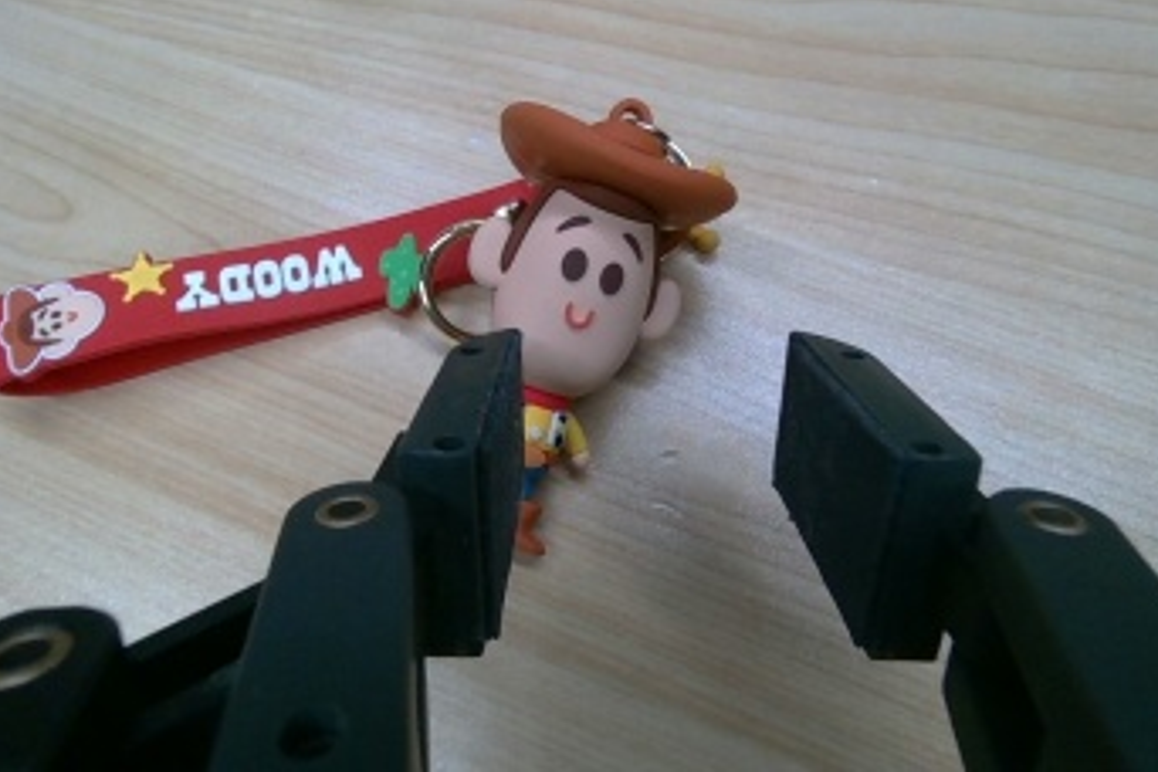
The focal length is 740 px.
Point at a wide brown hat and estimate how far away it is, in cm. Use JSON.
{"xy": [621, 154], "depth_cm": 9.9}
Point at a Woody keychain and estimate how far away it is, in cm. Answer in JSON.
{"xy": [611, 204], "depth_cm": 10.1}
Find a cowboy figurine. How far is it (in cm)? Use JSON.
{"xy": [563, 259], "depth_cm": 9.9}
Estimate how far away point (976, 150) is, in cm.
15.1
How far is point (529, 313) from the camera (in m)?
0.101
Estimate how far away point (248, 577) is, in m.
0.123
